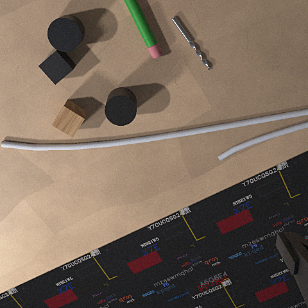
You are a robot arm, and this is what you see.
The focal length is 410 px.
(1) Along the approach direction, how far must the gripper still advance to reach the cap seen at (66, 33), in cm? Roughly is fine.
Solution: 26 cm
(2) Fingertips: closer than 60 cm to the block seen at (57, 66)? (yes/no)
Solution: yes
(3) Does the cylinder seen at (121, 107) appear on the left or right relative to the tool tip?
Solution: left
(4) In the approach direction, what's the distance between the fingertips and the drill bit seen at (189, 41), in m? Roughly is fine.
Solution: 0.28 m
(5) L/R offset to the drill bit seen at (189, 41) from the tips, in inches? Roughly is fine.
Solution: 2 in to the right
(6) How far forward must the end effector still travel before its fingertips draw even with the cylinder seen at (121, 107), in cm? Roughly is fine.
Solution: 26 cm
